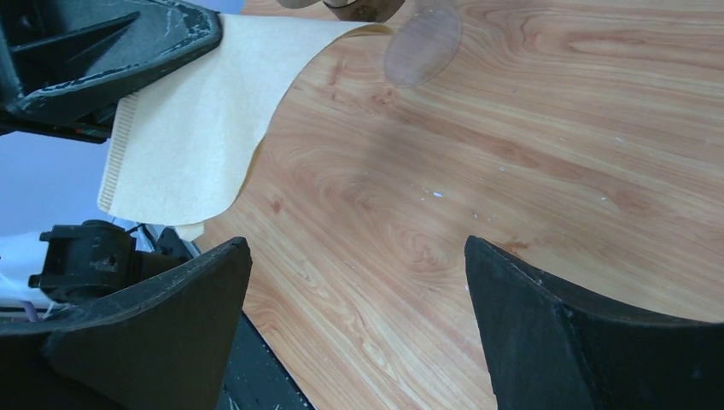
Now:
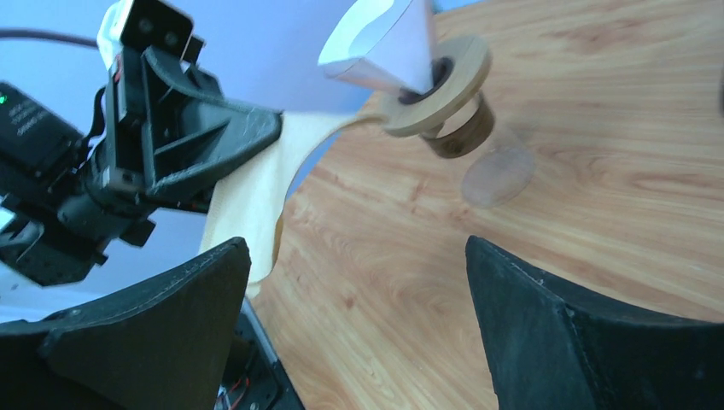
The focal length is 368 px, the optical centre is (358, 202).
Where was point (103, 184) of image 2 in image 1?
moved
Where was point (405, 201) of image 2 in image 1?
[324, 85]
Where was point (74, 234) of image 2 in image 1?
moved
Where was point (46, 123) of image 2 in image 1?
moved
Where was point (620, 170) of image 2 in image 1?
[553, 30]
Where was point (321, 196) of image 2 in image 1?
hidden
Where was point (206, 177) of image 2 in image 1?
moved
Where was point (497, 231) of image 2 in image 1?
[423, 113]
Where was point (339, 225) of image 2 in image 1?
hidden
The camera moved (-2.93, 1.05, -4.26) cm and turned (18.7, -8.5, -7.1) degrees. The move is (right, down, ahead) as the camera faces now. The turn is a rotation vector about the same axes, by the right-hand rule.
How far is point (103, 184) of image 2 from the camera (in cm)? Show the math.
Match in image 1: it moved, so can't triangulate
Depth ~ 19.4 cm
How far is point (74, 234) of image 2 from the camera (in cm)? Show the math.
Match in image 1: it moved, so can't triangulate
Depth ~ 27.7 cm
